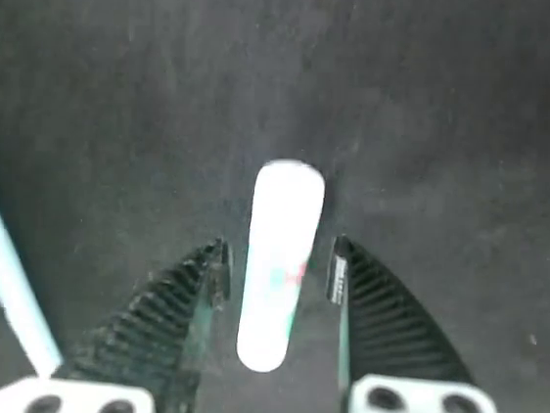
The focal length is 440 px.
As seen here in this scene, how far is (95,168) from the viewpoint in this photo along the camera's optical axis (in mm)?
142

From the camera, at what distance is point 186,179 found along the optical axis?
0.14 metres

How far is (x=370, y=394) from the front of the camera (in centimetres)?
7.8

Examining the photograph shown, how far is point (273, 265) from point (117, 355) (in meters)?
0.07

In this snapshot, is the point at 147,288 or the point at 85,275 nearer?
the point at 147,288

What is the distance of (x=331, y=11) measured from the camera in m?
0.11

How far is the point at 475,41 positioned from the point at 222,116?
0.225ft

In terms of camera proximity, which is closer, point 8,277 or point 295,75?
point 295,75

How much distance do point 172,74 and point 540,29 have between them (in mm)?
93

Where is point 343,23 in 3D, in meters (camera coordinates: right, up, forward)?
(0.017, 0.045, 0.109)

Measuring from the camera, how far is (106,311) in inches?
7.59

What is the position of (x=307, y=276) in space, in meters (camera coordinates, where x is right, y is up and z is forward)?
(0.013, -0.027, 0.171)

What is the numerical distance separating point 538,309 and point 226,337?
0.415 ft

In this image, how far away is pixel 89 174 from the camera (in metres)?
0.14

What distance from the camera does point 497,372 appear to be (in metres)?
0.20

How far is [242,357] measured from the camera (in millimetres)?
208

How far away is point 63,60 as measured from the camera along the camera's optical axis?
11.9cm

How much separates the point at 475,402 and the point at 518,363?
0.475 ft

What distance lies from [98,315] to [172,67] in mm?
125

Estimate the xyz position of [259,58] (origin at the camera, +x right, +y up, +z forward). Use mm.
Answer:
(-4, 39, 116)
